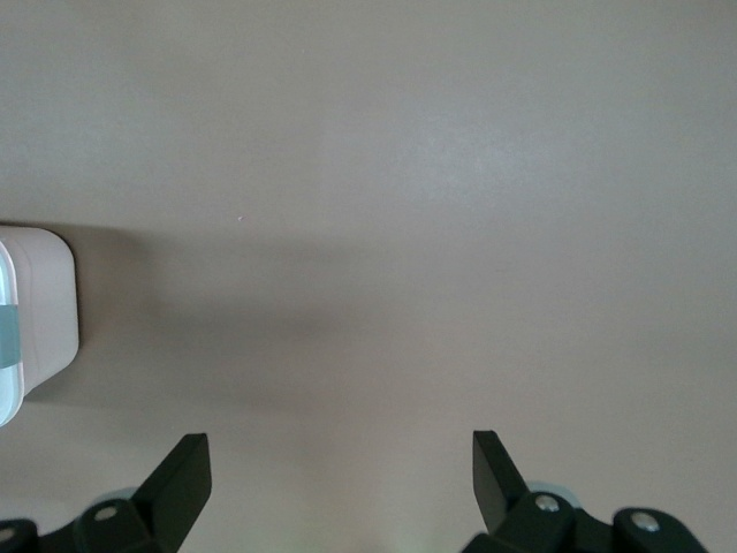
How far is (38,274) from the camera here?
0.504 meters

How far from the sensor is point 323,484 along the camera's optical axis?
644 millimetres

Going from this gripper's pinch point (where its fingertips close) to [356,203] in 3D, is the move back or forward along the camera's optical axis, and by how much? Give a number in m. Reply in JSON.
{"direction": "forward", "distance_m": 0.400}

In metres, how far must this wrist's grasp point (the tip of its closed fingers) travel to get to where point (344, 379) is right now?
0.454

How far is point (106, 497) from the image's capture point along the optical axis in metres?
0.648

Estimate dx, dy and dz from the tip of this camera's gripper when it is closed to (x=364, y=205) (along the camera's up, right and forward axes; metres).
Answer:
(0.151, 0.002, 0.400)

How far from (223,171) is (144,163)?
0.339ft

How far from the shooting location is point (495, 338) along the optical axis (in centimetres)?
59.1

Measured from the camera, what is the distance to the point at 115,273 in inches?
23.35

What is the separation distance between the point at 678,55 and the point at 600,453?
516 mm

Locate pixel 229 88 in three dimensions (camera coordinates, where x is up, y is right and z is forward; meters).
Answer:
(0.233, -0.173, 0.542)

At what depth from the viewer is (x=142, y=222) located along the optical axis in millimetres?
579

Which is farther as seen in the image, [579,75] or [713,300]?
[713,300]

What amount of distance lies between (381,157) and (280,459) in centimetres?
44.3

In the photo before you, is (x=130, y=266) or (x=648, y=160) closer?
(x=648, y=160)

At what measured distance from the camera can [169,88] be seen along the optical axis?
1.786 ft

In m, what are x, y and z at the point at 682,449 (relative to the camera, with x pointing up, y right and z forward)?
(-0.238, 0.431, 0.612)

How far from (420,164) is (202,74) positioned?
289 mm

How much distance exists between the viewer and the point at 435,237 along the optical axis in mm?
568

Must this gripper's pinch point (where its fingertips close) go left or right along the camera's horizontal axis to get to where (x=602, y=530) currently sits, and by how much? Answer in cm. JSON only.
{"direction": "right", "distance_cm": 6.4}

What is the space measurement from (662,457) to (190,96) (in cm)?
79.1

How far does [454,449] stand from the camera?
62.5 centimetres

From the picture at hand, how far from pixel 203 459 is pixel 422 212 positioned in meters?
0.447

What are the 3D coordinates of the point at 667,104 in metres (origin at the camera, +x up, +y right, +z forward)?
(0.208, 0.353, 0.526)
